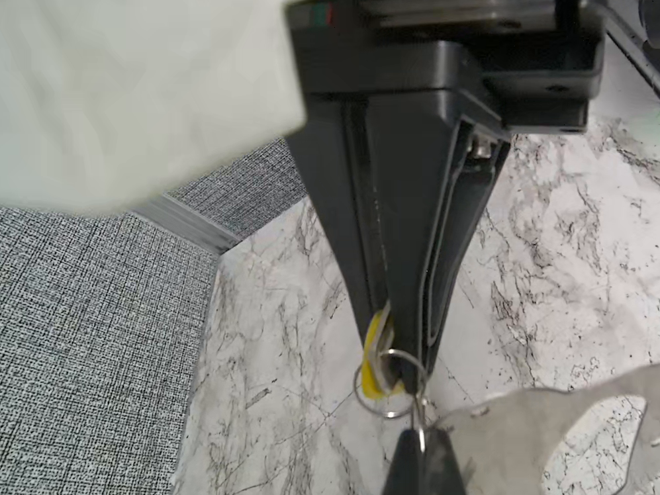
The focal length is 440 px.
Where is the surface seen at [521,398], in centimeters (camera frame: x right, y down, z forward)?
(15.9, 11.6, 35.4)

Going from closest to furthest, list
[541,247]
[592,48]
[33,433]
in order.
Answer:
[592,48] < [541,247] < [33,433]

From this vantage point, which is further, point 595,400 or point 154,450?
point 154,450

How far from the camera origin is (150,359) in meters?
0.75

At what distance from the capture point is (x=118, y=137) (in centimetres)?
3.9

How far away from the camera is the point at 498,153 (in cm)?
13.5

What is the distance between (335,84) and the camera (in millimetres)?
101

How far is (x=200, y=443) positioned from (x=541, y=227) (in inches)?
20.12

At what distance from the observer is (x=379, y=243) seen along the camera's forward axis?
0.12 m

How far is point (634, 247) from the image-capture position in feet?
1.08

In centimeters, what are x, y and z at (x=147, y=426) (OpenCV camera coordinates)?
(-24.2, 22.8, 70.9)

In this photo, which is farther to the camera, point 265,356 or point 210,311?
point 210,311

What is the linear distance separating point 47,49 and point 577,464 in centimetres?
37.1

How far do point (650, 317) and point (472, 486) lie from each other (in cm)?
18.7

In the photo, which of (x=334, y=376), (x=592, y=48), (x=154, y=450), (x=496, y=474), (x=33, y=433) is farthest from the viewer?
(x=154, y=450)

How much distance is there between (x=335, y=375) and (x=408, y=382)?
1.342 ft

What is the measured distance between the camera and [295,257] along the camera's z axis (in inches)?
27.15

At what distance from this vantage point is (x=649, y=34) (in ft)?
0.89

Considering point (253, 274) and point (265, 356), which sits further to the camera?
point (253, 274)

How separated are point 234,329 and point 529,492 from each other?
0.49 meters

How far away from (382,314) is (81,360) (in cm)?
67.0

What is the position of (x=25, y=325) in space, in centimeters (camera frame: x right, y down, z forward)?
(-37.2, 8.6, 66.3)

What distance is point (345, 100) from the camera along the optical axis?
104 mm
